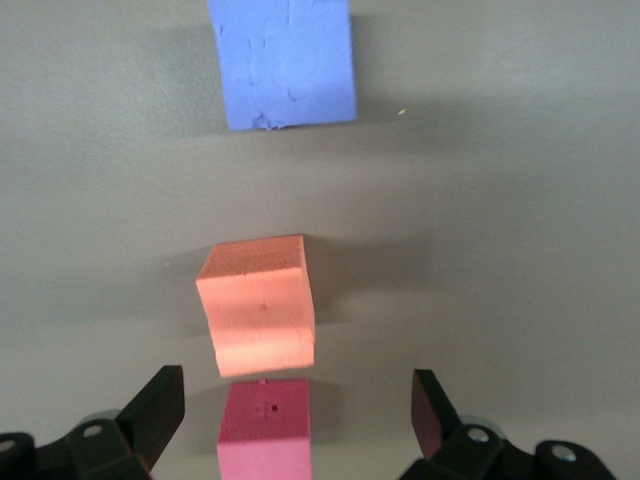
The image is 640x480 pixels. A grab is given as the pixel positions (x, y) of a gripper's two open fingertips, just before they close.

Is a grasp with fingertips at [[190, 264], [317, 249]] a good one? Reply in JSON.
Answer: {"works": true}

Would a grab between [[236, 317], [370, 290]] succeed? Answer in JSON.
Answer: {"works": false, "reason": "finger_hits_object"}

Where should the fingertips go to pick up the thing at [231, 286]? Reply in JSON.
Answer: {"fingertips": [[202, 309], [328, 303]]}

